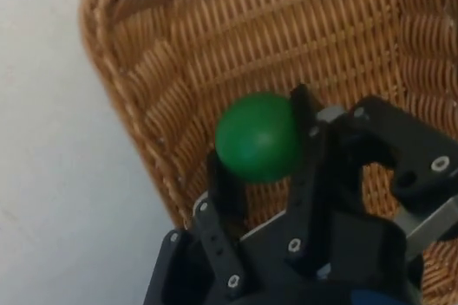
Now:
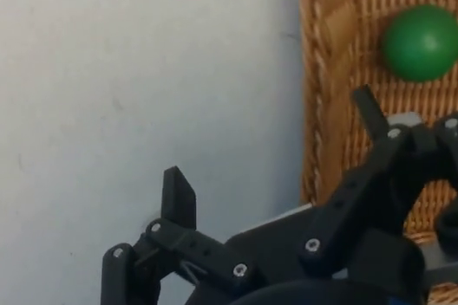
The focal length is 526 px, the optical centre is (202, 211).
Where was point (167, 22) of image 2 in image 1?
[24, 136]
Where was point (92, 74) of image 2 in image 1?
out of view
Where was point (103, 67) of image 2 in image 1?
out of view
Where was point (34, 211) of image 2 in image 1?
out of view
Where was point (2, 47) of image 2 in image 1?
out of view
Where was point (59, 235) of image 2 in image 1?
out of view
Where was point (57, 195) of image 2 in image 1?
out of view
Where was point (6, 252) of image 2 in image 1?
out of view
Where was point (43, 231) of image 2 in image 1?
out of view
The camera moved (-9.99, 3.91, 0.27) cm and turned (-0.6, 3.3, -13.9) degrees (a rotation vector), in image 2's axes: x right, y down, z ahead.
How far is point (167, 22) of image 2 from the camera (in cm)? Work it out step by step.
Same point in image 1: (24, 136)
Lens distortion: small
Without the rotation = (24, 136) rotated by (0.6, -3.3, 13.9) degrees = (14, 84)
Parallax in x = 14 − 167 = -153 px
Pixels from centre = 14 − 202 = -188 px
Depth = (focal length × move right − pixels from centre × move ahead) / parallax = (526 × (-9.99) − (-188) × 0.27) / (-153) = (-5254.74 − (-50.76)) / (-153) = -5203.98 / (-153) = 34.0 cm
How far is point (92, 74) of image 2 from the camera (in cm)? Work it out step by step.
Same point in image 1: out of view, so can't triangulate
Estimated depth ≈ 36.8 cm
